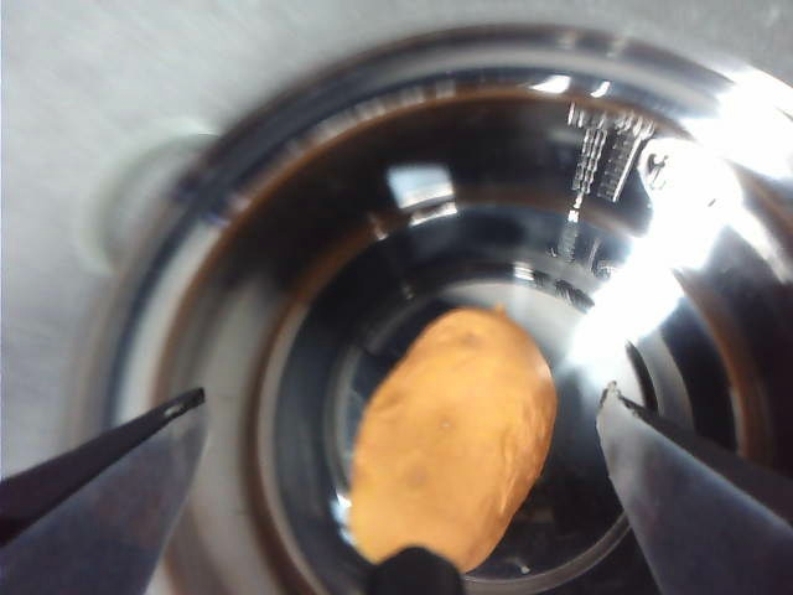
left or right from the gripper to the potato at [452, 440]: right
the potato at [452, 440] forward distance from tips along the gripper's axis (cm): 3
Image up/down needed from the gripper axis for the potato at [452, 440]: down
